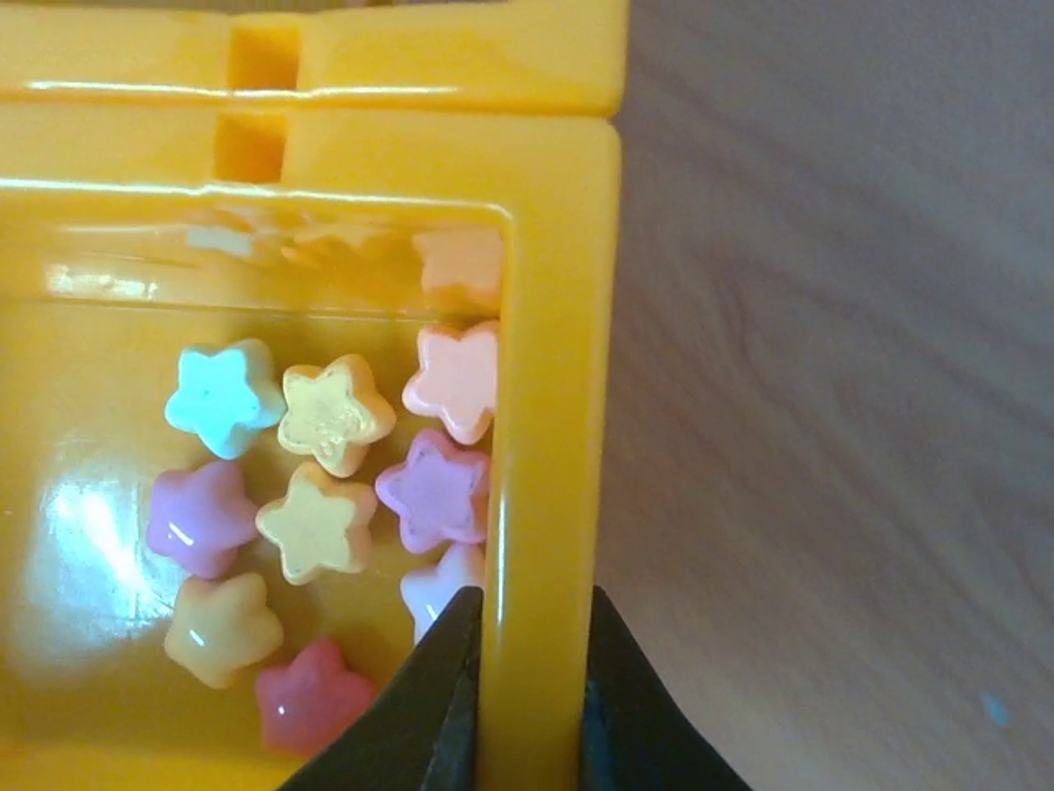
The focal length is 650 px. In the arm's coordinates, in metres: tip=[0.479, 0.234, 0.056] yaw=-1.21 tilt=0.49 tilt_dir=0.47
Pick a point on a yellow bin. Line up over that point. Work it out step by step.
Yellow bin: pixel (177, 144)
Spot straight below the gripper: (535, 623)
Error right in the picture ≈ -0.036 m
Error up in the picture ≈ 0.058 m
Picture right, in the arm's axes = (cos(yaw), sin(yaw)) = (cos(-1.21), sin(-1.21)) = (0.353, -0.936)
Picture up, in the arm's axes = (-sin(yaw), cos(yaw)) = (0.936, 0.353)
Move = error right * picture right + error up * picture up = -0.036 * (0.353, -0.936) + 0.058 * (0.936, 0.353) = (0.042, 0.054) m
Goal = tip + move = (0.479, 0.234) + (0.042, 0.054) = (0.521, 0.288) m
Distance to move = sqrt(0.042^2 + 0.054^2) = 0.068 m
Lined up already (within 0.02 m)? 0.068 >= 0.02, so no
